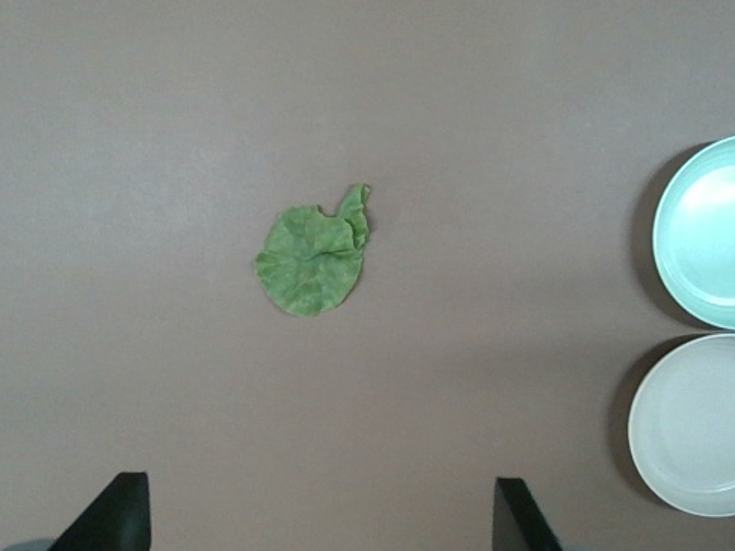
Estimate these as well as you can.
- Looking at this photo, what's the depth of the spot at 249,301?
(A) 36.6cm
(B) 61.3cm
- B
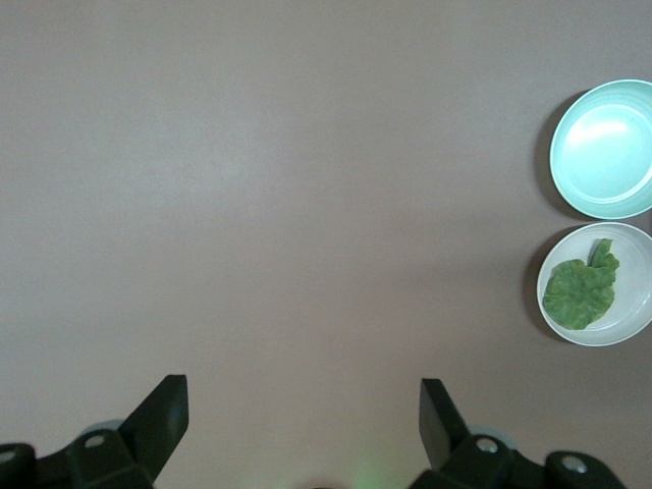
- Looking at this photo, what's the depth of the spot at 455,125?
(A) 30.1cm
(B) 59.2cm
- B
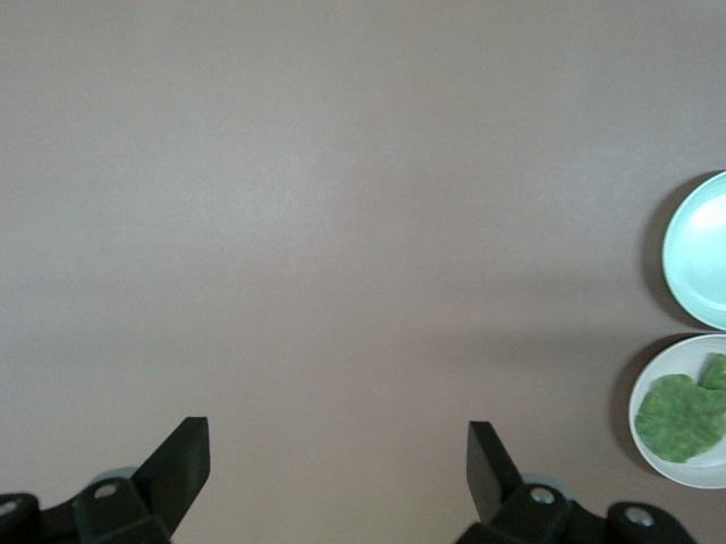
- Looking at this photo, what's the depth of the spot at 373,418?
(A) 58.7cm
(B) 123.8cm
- A
